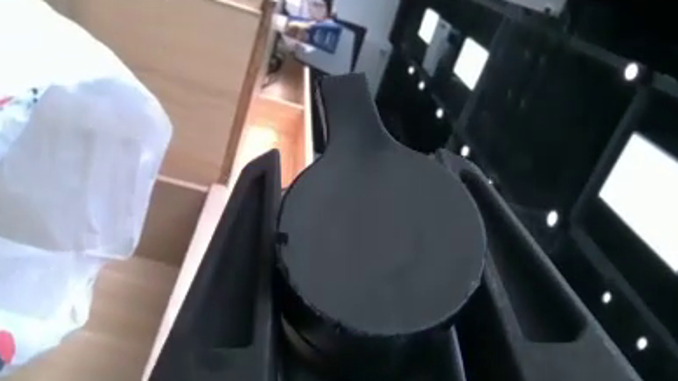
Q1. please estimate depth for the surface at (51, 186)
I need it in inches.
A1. 19.1 inches.

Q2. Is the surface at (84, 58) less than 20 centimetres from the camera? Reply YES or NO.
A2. NO.

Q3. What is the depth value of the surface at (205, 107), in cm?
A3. 81.8 centimetres.

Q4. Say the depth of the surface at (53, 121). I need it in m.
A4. 0.442 metres.

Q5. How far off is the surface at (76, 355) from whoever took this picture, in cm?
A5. 68.6 centimetres.

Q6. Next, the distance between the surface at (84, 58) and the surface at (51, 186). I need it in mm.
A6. 185 millimetres.

